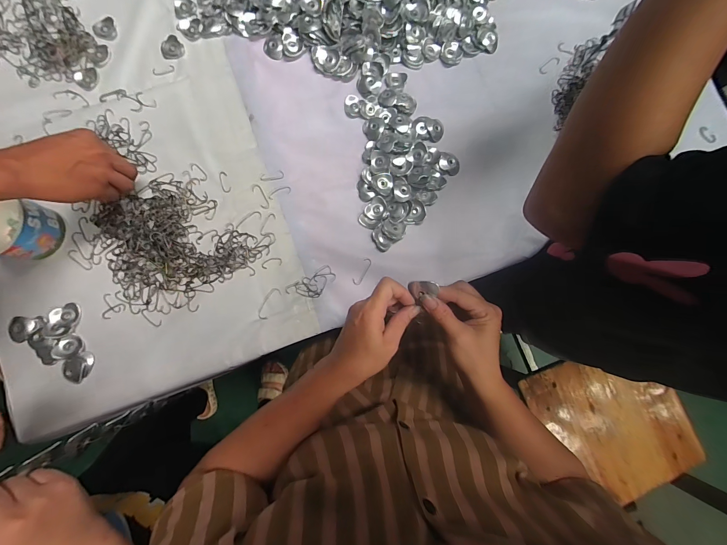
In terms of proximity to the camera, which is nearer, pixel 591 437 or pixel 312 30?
pixel 312 30

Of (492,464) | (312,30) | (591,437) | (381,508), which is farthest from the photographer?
(591,437)

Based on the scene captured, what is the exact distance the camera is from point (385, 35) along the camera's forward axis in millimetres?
501

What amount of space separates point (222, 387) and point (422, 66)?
1253 millimetres

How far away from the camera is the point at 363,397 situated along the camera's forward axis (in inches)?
16.37

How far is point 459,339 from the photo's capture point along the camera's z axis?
1.053ft

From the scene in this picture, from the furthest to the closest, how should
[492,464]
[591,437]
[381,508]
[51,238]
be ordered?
1. [591,437]
2. [51,238]
3. [492,464]
4. [381,508]

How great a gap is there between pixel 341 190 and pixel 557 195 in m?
0.320

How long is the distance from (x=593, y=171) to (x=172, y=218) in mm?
517

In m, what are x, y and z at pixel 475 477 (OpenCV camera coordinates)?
(0.102, 0.187, 0.281)

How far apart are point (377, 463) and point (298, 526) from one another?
85 millimetres

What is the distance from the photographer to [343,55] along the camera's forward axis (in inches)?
19.86

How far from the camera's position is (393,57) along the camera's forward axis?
20.48 inches

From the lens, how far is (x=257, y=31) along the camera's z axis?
0.506 metres

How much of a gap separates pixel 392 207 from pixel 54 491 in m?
0.471

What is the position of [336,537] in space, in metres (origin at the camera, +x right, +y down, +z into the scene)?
(-0.019, 0.189, 0.219)

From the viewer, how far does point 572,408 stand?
626 mm

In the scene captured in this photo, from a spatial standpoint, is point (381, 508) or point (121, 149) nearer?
point (381, 508)

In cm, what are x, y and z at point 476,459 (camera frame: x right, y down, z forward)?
(10.8, 18.0, 29.6)

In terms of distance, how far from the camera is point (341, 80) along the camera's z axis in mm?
510

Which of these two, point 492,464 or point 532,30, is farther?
point 532,30

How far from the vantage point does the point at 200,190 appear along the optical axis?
48.2cm

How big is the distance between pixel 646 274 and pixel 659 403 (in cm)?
67.6
